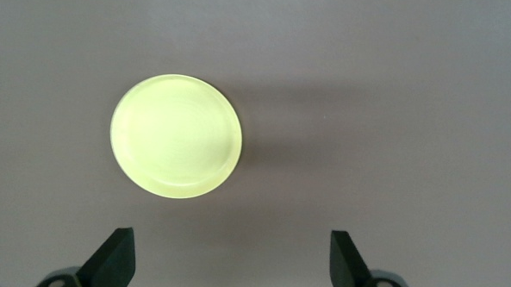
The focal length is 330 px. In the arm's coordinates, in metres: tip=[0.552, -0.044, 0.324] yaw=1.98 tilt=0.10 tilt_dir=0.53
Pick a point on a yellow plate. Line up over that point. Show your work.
Yellow plate: pixel (175, 127)
Where the gripper would land: (244, 109)
Offset right in the image ≈ -0.102 m
Offset up in the image ≈ -0.026 m
Image right, in the arm's axes = (cos(yaw), sin(yaw)) = (cos(1.98), sin(1.98)) = (-0.398, 0.917)
Image up, in the arm's axes = (-sin(yaw), cos(yaw)) = (-0.917, -0.398)
Move = offset right × image right + offset up × image up = -0.102 × (-0.398, 0.917) + (-0.026) × (-0.917, -0.398) = (0.064, -0.083) m
Goal = tip + move = (0.552, -0.044) + (0.064, -0.083) = (0.616, -0.127) m
Length of the move = √(0.064² + (-0.083)²) = 0.105 m
Lined up to begin with (within 0.02 m)? 0.105 ≥ 0.02, so no
